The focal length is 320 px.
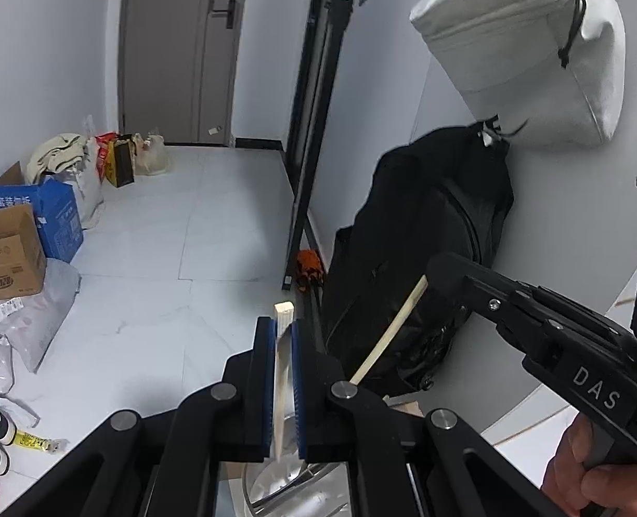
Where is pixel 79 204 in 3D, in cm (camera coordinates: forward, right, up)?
(105.0, -98.7, 22.4)

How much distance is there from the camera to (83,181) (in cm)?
103.1

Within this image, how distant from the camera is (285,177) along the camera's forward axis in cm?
195.4

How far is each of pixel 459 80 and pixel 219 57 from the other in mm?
2106

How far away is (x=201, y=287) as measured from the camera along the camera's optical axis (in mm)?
1085

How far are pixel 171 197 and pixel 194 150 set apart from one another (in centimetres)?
71.5

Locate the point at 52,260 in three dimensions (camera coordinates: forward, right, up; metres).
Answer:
(0.837, -0.923, -0.012)

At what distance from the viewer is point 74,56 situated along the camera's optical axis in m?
1.079

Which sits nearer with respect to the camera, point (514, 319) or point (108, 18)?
point (514, 319)

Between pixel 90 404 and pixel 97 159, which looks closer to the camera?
pixel 90 404

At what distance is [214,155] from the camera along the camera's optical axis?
80.97 inches

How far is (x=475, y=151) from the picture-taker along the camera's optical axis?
0.372 m

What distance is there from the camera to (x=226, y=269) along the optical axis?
3.887 ft

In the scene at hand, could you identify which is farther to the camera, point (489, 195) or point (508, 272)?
point (508, 272)

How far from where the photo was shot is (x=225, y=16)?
160.2cm

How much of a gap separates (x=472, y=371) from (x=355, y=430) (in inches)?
18.75

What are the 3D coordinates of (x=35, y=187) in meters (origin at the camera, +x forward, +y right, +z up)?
(0.722, -0.918, 0.230)

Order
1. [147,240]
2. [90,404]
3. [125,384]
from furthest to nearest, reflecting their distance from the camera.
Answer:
[147,240], [125,384], [90,404]

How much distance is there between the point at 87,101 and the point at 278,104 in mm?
1337

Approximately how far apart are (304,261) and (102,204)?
106.9 centimetres

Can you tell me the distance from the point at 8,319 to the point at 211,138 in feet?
6.319

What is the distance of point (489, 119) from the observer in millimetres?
269

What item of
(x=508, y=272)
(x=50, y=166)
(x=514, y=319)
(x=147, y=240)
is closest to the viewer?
(x=514, y=319)
